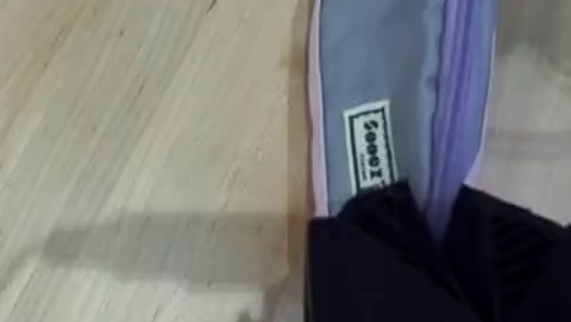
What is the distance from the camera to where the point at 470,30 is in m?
0.183

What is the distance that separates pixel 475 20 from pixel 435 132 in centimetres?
4.1

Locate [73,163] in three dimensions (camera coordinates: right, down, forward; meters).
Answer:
(-0.100, 0.001, 0.258)

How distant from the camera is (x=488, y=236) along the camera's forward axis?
0.153 m

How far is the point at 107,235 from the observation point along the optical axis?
0.252 meters

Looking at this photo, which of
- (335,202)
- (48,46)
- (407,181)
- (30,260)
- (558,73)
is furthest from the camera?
(558,73)

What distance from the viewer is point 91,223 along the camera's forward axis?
9.96 inches

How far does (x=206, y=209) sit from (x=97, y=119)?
7.0 centimetres

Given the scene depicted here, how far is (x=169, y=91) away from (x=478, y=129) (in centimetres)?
15.4

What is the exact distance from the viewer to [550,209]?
0.274 meters

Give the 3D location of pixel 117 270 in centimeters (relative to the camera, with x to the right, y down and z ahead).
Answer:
(-7.7, 5.0, 24.9)

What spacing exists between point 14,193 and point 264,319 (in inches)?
5.11

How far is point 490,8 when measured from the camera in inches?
7.32

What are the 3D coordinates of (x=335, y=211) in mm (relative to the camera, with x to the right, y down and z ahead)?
(20, 19, 208)

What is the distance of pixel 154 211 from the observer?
25.7 cm

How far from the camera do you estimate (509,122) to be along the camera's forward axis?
0.283 metres

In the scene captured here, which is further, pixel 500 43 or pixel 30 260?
pixel 500 43

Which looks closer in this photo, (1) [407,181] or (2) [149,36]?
(1) [407,181]

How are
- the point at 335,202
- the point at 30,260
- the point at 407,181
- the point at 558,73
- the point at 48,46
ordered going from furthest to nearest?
the point at 558,73, the point at 48,46, the point at 30,260, the point at 335,202, the point at 407,181

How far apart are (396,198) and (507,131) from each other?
0.140 m

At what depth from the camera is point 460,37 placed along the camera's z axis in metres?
0.183

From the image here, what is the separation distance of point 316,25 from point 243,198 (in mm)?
89

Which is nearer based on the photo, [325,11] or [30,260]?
[325,11]
